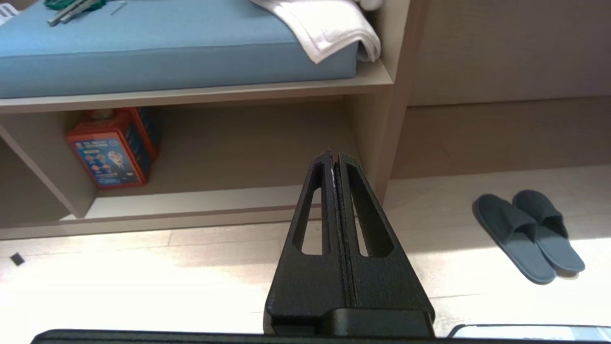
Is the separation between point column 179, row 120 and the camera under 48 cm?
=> No
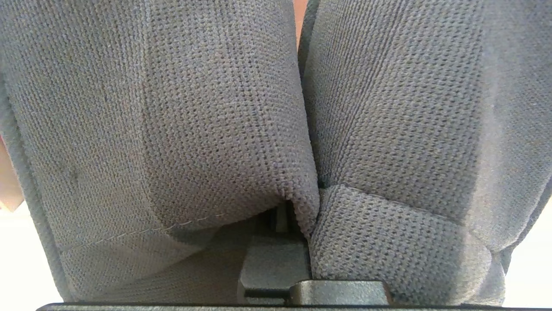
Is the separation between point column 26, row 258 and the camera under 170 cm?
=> Yes
